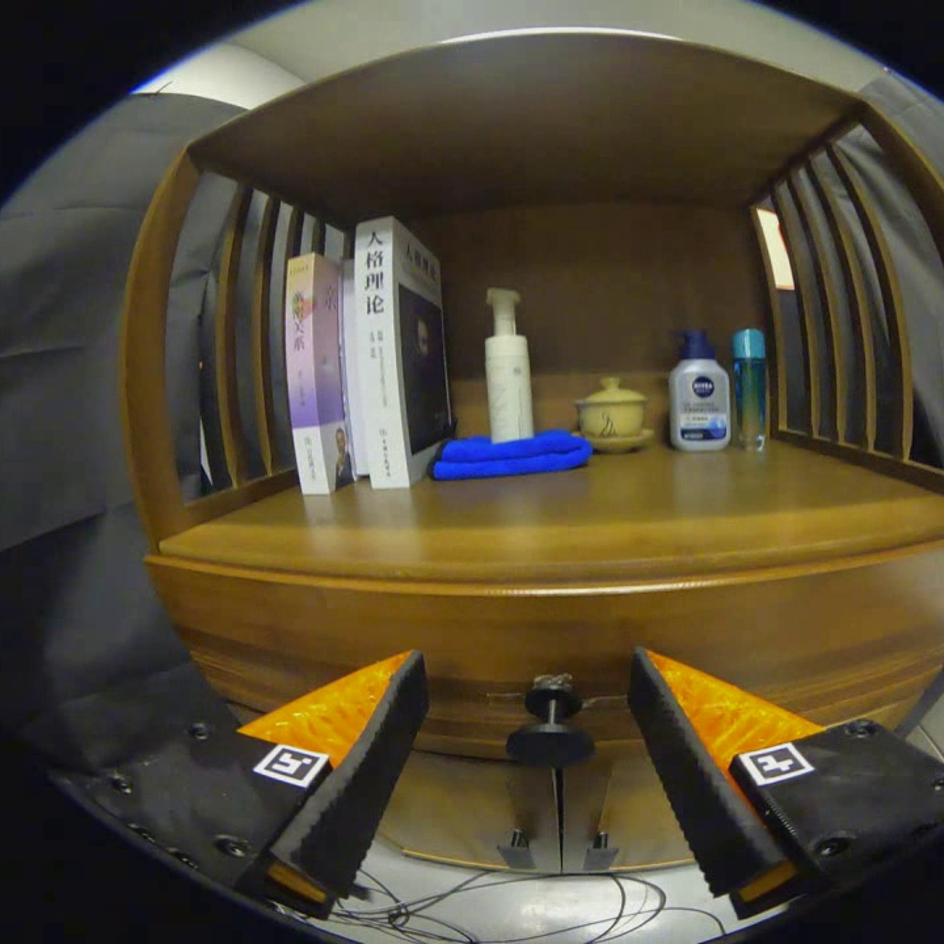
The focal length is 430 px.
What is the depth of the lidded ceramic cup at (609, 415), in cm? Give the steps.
Real span ≈ 6.8 cm
Opposite edges: (578, 420), (647, 410)
Span in the image = sqrt((647 - 578)^2 + (420 - 410)^2) = 70 px
Distance from the camera = focal length * real span / span in the image = 430 * 6.8 / 70 = 41.8 cm
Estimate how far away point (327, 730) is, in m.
0.08
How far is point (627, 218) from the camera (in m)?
0.42
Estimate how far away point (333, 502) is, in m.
0.29
